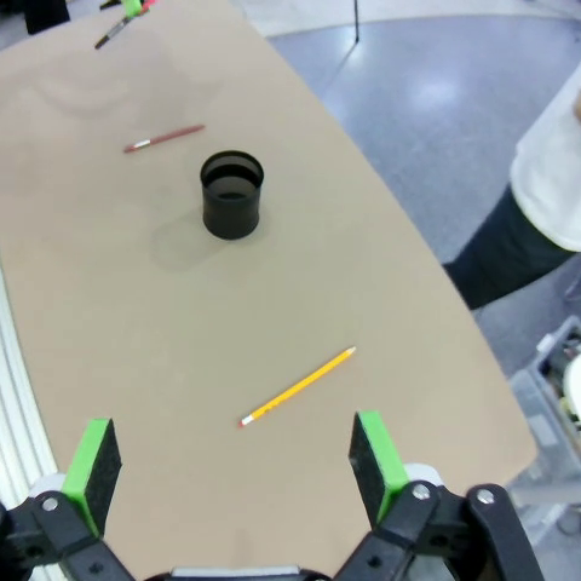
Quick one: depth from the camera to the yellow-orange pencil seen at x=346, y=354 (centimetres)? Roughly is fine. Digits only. 55
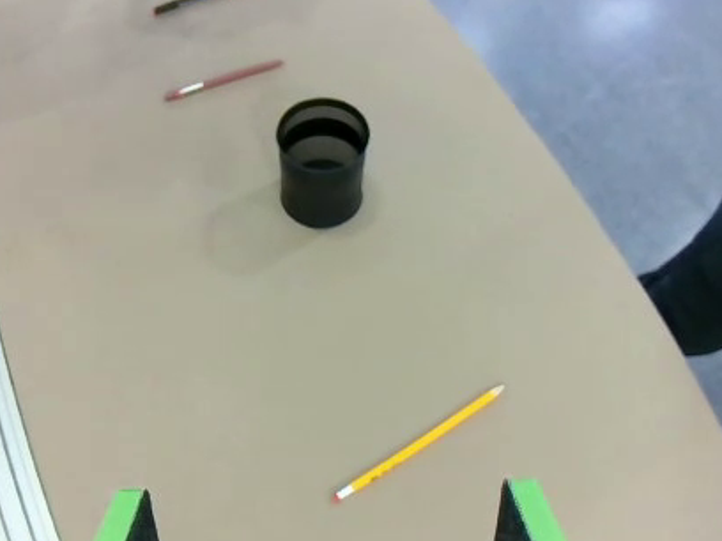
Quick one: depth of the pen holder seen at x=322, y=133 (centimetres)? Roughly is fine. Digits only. 60
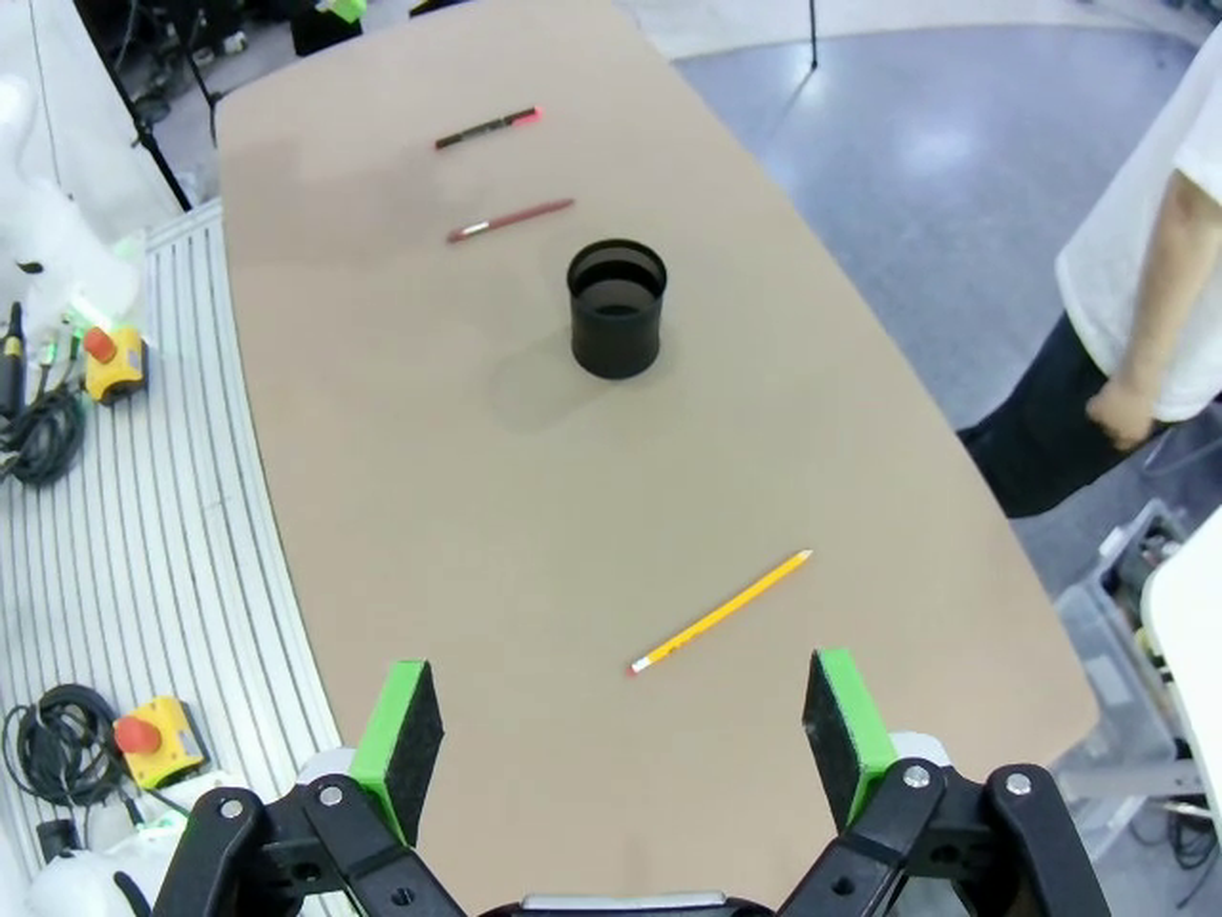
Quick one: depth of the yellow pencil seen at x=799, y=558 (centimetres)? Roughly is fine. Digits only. 56
